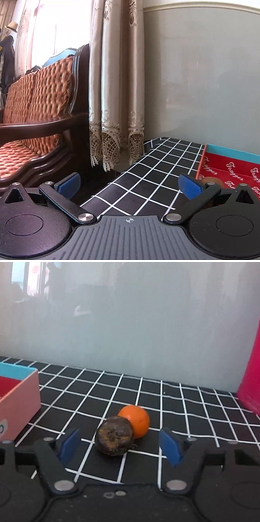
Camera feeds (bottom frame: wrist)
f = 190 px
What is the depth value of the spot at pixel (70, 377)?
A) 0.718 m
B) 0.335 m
B
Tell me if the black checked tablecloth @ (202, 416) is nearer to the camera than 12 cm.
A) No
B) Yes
A
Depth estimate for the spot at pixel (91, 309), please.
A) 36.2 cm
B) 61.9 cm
A
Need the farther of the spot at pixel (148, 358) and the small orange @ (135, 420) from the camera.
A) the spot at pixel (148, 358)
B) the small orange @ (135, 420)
A
